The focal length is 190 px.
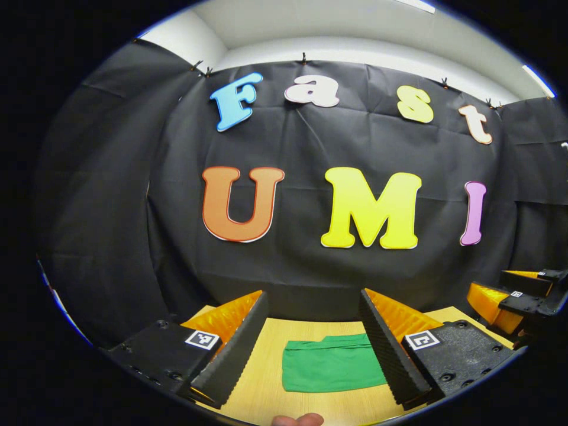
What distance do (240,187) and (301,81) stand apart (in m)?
0.588

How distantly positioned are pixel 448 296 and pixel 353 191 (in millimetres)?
673

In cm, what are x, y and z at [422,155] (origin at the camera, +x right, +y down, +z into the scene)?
(50.2, -25.2, 53.6)

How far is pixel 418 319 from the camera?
0.235ft

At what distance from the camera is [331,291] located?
57.9 centimetres

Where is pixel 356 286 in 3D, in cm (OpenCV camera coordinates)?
(23.8, 28.8, 56.5)

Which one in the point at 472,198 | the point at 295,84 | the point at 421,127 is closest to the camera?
the point at 472,198

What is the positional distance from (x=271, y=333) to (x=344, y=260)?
14.94 inches

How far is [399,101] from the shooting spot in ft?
1.854

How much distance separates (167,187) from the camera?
2.023ft

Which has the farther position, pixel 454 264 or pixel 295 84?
pixel 295 84

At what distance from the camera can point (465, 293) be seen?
0.474 metres

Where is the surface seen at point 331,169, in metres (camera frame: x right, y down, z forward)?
(0.151, -0.164, 0.591)

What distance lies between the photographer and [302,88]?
25.17 inches

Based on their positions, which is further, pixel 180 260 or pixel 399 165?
pixel 180 260

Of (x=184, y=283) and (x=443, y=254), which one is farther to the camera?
(x=184, y=283)

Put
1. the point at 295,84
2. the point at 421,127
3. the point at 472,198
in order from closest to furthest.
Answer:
1. the point at 472,198
2. the point at 421,127
3. the point at 295,84

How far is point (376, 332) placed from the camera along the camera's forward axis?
0.265 feet

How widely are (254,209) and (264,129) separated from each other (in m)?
0.341

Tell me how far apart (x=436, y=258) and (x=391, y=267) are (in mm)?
181

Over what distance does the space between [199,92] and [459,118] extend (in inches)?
49.81

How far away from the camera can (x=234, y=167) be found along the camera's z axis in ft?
2.172

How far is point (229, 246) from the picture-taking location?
24.94 inches
